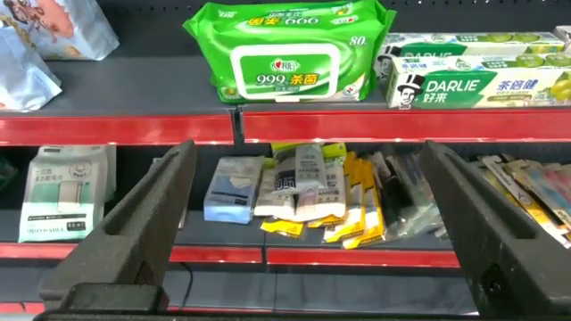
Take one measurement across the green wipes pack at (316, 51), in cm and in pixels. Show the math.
True size: about 18.7 cm
Edge pixels: (203, 53), (377, 50)
Size in the image = sqrt((377 - 203)^2 + (53 - 50)^2) = 174 px
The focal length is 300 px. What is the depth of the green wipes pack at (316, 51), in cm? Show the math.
Depth = focal length * true size / size in the image = 300 * 18.7 / 174 = 32.2 cm
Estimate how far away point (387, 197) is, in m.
0.715
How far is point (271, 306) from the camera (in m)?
0.954
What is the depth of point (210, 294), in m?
1.000
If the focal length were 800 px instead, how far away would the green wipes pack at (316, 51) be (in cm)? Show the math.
Depth = focal length * true size / size in the image = 800 * 18.7 / 174 = 86.0 cm
